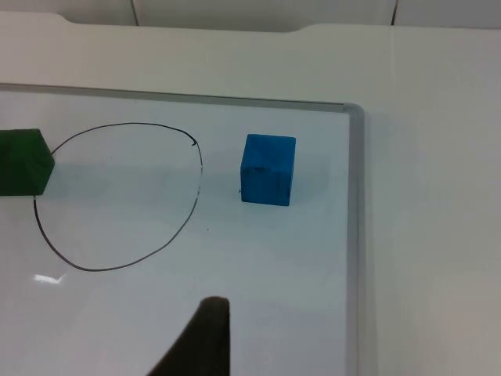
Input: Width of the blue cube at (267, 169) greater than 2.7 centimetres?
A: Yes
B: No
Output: A
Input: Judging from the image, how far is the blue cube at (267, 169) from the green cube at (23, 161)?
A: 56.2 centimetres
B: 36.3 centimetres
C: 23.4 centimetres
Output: C
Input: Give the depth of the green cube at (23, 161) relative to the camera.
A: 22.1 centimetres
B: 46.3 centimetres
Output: B
